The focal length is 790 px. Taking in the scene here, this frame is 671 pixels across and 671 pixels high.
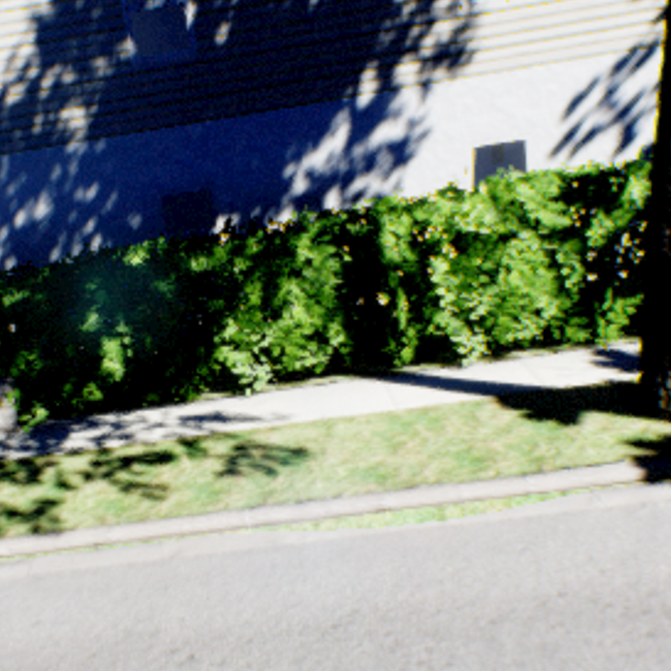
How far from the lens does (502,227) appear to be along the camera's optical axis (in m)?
10.4

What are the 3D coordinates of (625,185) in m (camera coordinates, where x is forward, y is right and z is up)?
(10.54, 3.39, 1.76)

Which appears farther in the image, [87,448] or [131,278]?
[131,278]

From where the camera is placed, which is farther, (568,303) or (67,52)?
(67,52)

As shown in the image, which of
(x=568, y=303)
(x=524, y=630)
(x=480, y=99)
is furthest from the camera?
(x=480, y=99)

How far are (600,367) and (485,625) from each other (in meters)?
5.14

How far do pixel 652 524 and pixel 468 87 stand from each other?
8.03 metres

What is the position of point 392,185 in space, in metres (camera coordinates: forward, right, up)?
(13.33, 0.80, 2.37)

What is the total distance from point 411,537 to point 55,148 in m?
8.76

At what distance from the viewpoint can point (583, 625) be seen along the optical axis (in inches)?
234

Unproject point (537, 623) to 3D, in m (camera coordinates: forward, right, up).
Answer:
(5.99, 1.43, -2.14)

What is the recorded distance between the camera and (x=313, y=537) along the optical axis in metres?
7.28

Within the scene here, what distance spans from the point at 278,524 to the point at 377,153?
7412 mm

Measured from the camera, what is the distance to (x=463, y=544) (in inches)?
277

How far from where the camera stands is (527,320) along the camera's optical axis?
10.7m

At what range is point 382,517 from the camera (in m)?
7.54

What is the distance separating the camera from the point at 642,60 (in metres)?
13.3

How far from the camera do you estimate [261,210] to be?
517 inches

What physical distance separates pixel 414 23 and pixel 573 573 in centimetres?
900

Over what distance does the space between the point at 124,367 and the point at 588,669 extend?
264 inches

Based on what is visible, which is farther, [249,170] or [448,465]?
[249,170]

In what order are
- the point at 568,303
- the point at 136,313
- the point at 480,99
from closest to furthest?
the point at 136,313 < the point at 568,303 < the point at 480,99

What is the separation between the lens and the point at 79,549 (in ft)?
24.0
